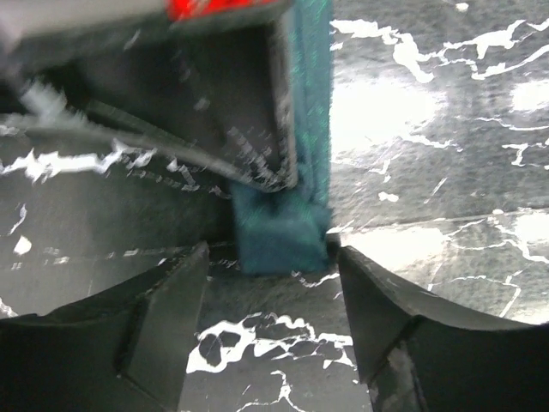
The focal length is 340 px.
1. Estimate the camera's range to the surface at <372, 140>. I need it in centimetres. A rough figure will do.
15
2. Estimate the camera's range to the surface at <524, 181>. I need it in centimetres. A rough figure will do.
16
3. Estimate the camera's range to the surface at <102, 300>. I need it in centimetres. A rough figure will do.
9
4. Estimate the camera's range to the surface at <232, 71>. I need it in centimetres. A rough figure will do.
9
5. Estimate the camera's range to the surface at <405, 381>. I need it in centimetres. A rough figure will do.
8
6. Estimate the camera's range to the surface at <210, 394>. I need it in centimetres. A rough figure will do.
17
